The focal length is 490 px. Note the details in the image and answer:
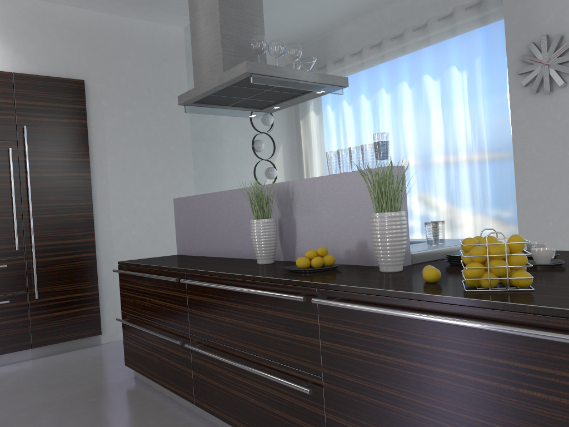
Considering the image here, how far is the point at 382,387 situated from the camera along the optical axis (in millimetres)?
1640

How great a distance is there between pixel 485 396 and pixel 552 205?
3.60m

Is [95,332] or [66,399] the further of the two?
[95,332]

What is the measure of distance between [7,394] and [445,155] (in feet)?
14.8

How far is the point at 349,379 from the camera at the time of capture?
176 cm

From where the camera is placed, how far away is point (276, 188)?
9.27 feet

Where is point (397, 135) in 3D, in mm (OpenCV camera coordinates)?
(1323, -918, 5792)

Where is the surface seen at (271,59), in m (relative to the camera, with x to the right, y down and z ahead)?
(-0.18, -2.23, 7.16)

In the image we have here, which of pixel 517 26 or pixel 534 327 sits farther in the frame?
pixel 517 26

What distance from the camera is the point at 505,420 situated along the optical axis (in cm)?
130

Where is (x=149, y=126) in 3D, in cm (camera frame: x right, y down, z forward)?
(-139, -89, 507)

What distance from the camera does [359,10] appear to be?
5.94 meters

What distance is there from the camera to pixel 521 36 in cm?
452

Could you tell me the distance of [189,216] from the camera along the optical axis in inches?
145

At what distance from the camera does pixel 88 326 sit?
15.0 ft

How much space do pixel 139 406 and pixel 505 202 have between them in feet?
12.2

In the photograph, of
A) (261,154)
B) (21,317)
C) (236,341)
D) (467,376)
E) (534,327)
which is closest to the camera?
(534,327)

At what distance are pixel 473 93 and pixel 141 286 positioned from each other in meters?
3.76

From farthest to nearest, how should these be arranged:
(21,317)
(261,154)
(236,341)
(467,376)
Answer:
1. (261,154)
2. (21,317)
3. (236,341)
4. (467,376)

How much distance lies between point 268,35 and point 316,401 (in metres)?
5.62

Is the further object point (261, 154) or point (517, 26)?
point (261, 154)

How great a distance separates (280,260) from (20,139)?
284 cm

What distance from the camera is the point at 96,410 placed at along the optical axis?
3017mm
